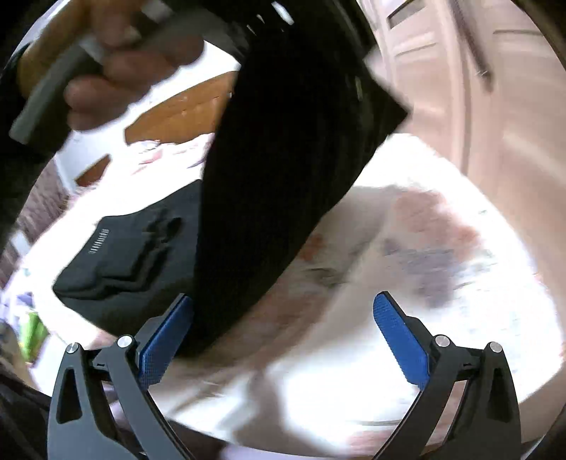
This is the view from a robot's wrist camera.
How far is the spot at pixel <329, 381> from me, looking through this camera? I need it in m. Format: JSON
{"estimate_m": 0.125}

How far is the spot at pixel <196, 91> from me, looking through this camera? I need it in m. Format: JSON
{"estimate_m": 1.556}

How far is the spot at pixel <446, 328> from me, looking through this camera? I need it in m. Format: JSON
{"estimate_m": 0.126}

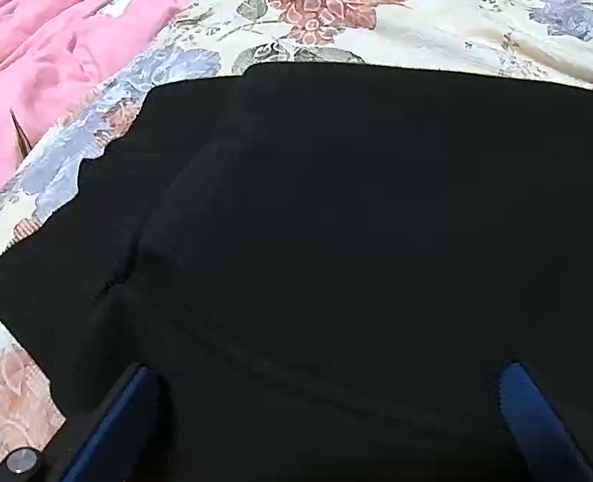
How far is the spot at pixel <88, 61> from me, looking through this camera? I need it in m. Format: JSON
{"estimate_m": 0.399}

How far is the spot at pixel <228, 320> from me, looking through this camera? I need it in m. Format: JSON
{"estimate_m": 0.124}

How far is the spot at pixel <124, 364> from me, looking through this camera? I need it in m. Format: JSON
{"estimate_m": 0.118}

